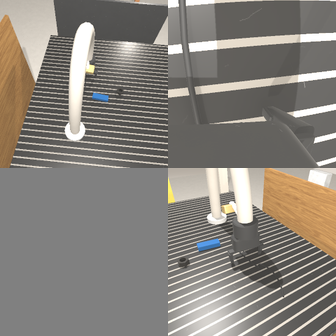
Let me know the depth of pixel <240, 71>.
Estimated at 15.6 cm.
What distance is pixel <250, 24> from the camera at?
Looks like 14.8 cm.
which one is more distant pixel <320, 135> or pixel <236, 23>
The more distant is pixel <320, 135>.
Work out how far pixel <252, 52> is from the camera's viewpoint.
The camera is 15.5 cm from pixel <252, 52>.
